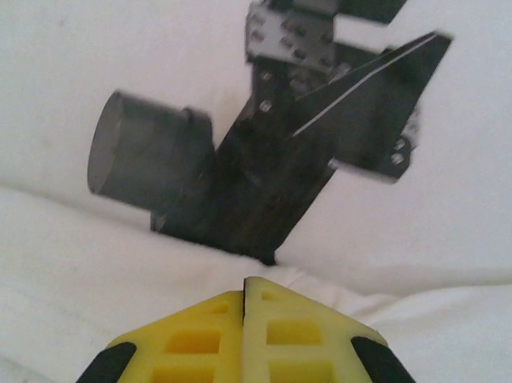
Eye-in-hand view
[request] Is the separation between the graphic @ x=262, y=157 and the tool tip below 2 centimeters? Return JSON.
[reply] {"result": false}
